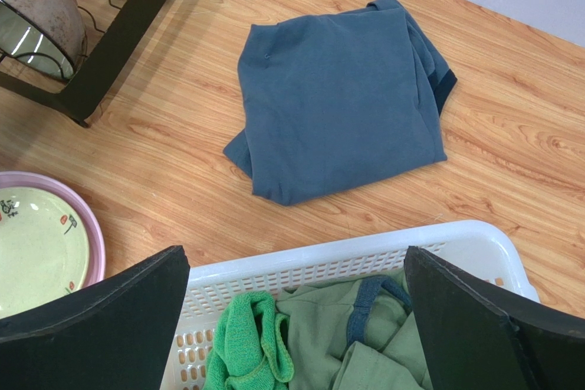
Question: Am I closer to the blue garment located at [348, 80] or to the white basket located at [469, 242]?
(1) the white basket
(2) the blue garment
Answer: 1

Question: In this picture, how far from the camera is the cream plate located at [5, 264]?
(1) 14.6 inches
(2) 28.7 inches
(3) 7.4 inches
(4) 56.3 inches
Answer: 1

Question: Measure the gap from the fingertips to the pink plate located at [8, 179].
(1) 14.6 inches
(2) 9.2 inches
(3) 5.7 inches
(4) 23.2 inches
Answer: 1

